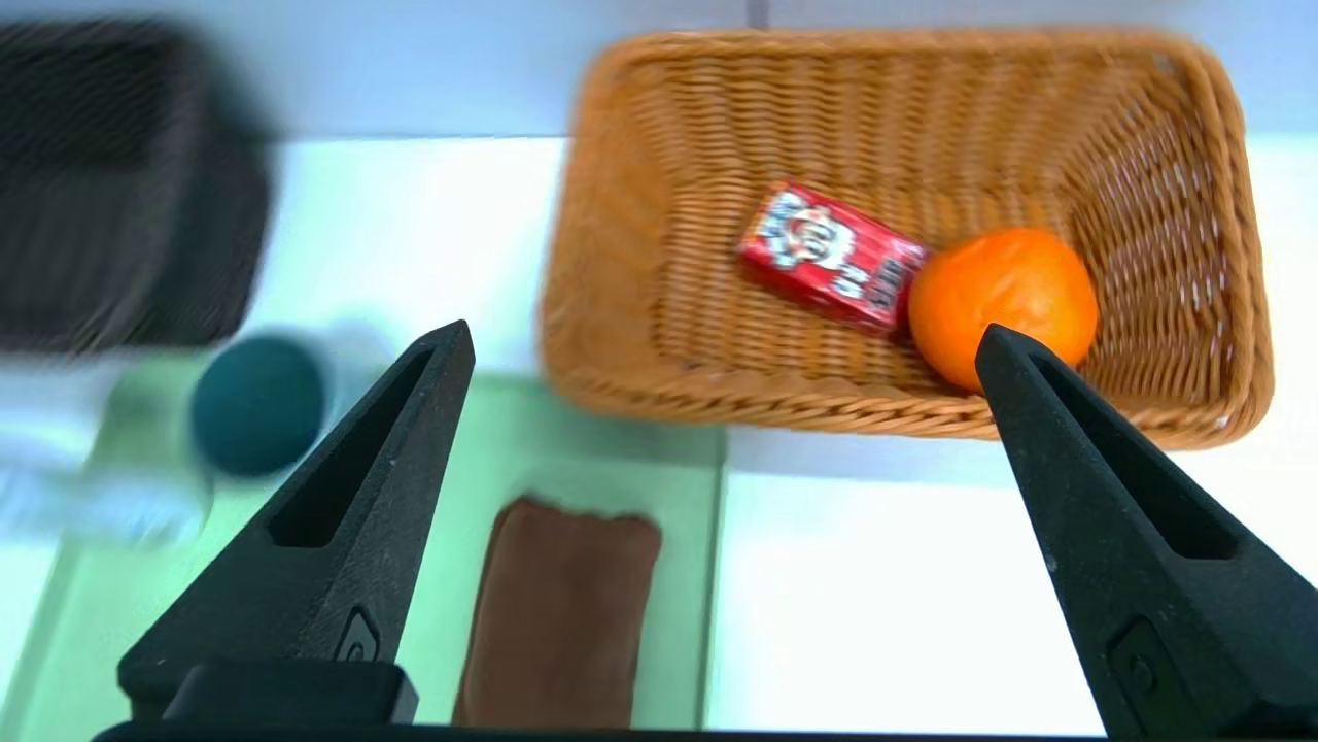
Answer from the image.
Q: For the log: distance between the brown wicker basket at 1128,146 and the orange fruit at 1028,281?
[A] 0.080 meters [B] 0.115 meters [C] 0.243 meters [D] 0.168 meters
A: B
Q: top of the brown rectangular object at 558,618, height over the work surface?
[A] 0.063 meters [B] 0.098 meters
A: A
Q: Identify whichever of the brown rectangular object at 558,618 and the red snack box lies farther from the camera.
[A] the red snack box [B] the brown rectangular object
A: A
